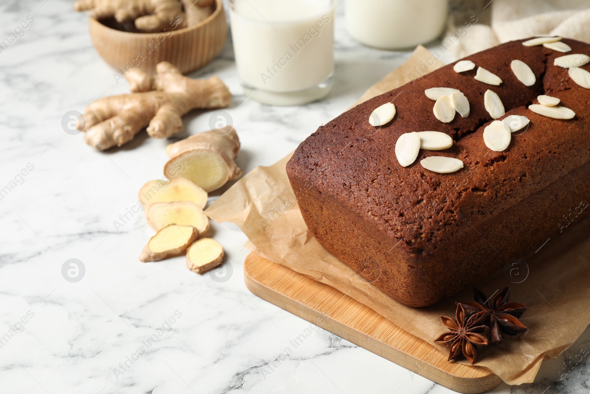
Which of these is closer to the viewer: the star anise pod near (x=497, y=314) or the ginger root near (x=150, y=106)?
star anise pod

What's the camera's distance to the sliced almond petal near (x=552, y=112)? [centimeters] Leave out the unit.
41.5

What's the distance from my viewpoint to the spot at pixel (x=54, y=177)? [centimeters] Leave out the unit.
49.7

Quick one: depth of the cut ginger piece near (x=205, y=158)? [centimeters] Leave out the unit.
47.2

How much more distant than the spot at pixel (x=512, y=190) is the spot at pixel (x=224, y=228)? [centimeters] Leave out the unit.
6.4

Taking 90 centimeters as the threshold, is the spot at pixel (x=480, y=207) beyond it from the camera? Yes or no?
no

